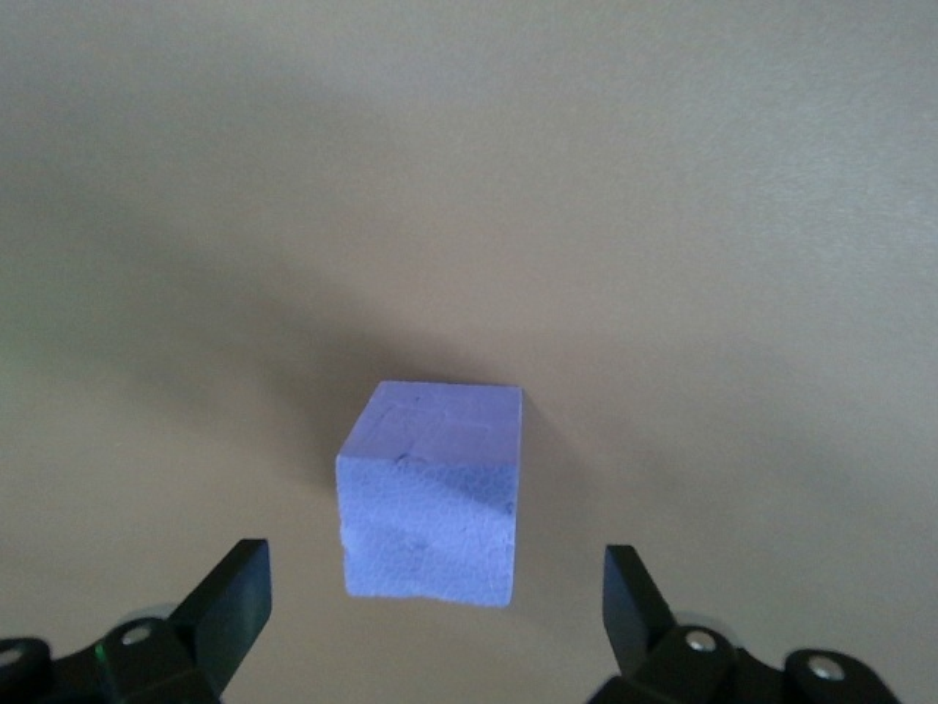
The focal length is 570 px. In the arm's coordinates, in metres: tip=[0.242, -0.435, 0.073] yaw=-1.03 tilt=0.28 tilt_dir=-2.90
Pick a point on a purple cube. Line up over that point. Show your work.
Purple cube: at (428, 462)
Where the gripper would land: (446, 531)
Gap right in the image ≈ -0.005 m
Gap up in the image ≈ 0.025 m
Image right, in the arm's axes = (cos(yaw), sin(yaw)) = (cos(-1.03), sin(-1.03)) = (0.515, -0.857)
Image up, in the arm's axes = (-sin(yaw), cos(yaw)) = (0.857, 0.515)
Move = gap right × image right + gap up × image up = -0.005 × (0.515, -0.857) + 0.025 × (0.857, 0.515) = (0.019, 0.017) m
New position = tip + move = (0.242, -0.435) + (0.019, 0.017) = (0.261, -0.418) m
Distance to move = √(0.019² + 0.017²) = 0.025 m
Lined up before moving (within 0.02 m)? 0.025 ≥ 0.02, so no
